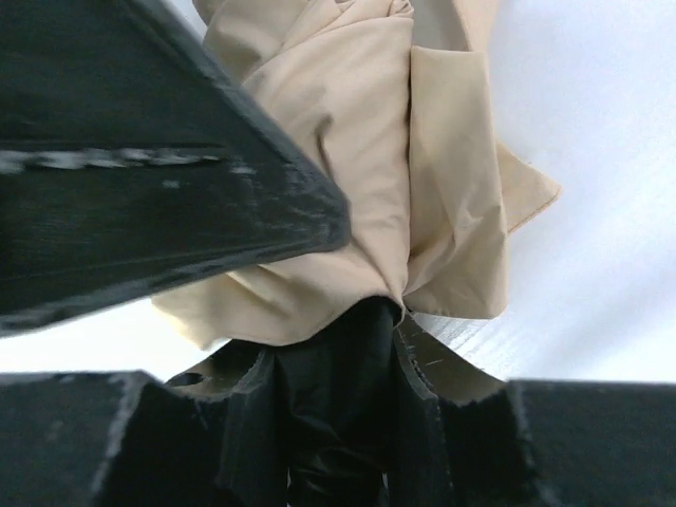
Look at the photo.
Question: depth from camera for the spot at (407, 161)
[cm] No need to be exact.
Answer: 11 cm

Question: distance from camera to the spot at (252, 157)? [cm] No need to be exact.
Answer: 9 cm

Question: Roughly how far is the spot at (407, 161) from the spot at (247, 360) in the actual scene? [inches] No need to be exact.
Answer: 3 in

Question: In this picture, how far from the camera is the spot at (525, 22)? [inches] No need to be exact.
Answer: 6 in

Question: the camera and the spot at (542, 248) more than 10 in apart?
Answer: no

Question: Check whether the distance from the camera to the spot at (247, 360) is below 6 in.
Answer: yes

